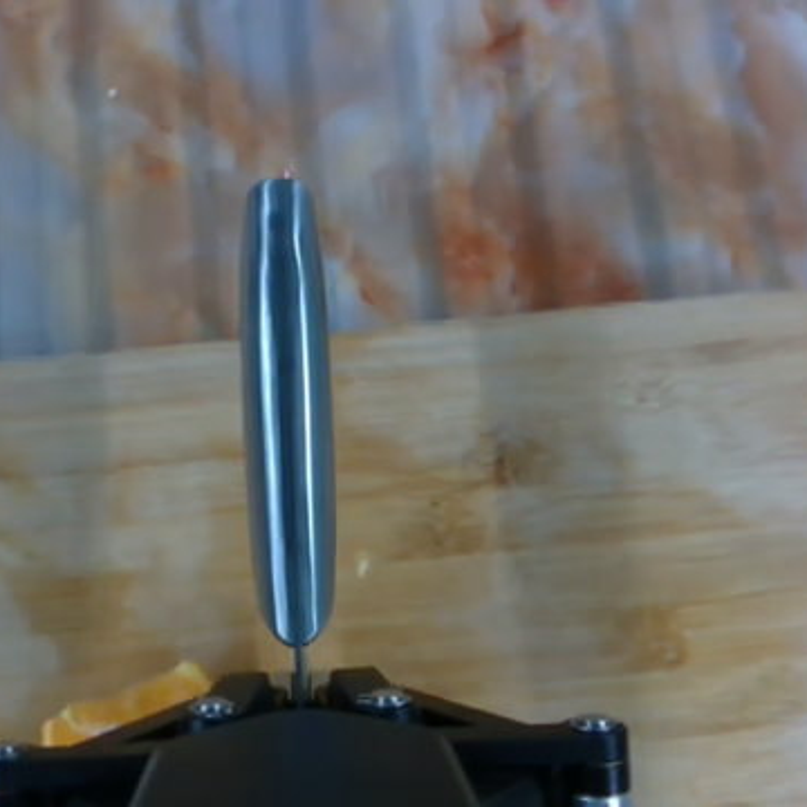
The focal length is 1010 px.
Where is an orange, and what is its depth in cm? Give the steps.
Pixel: (79, 718)
Opposite edges: (44, 734), (204, 674)
Apparent size = √((204 − 44)² + (734 − 674)²) = 171 px
Actual size ≈ 5.0 cm
Depth = focal length × actual size / apparent size = 1010 × 5.0 / 171 = 29.5 cm
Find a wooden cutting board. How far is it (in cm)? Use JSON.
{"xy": [606, 548], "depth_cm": 32.0}
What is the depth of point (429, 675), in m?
0.310
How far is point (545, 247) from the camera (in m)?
0.361
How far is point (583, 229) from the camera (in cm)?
36.2
